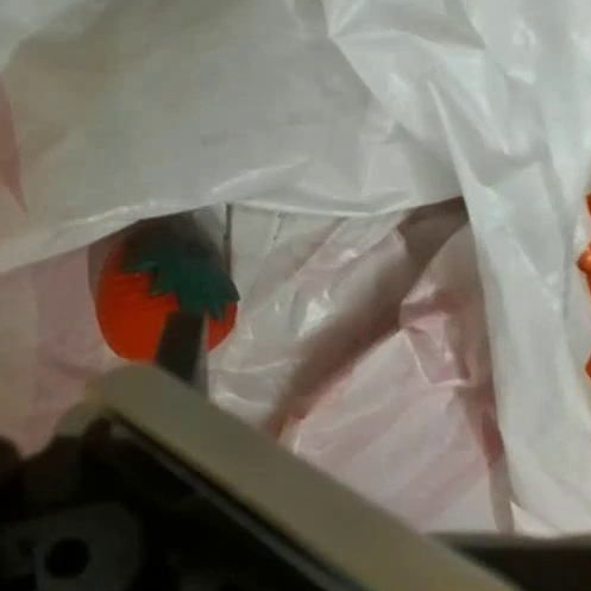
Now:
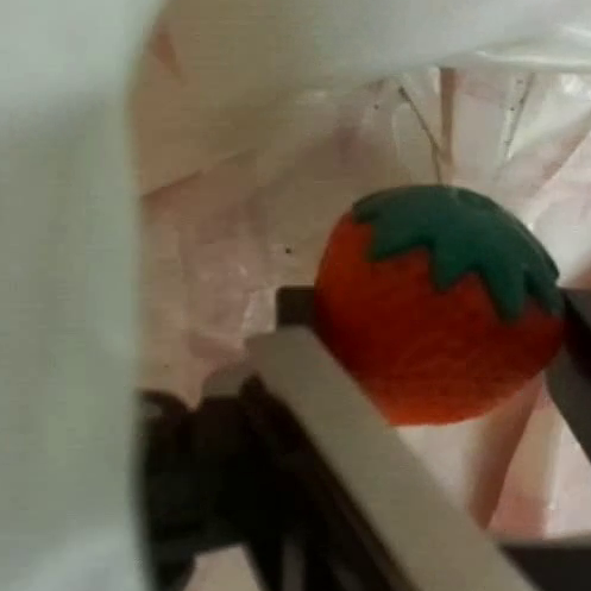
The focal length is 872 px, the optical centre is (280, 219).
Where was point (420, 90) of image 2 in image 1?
[213, 201]
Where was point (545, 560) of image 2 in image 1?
on the gripper
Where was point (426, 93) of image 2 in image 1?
[217, 203]
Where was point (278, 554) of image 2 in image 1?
on the gripper
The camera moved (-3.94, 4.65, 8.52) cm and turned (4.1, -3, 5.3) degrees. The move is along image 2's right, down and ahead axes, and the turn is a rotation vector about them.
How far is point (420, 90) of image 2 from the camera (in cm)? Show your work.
Same point in image 1: (213, 201)
Lens distortion: small
Corrected for the turn = (213, 201) rotated by (-4.1, 3, -5.3) degrees = (260, 267)
Parallax in y = 267 - 90 = 177 px
Pixels from centre = 267 - 219 = 48 px
Depth = (focal length · move down - pixels from centre · move ahead) / parallax = (872 · 4.65 - 48 · 8.52) / 177 = (4054.8 - 408.96) / 177 = 3645.84 / 177 = 20.6 cm
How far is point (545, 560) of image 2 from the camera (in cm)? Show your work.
Same point in image 1: it moves with the camera, so can't triangulate
Depth ≈ 9.0 cm
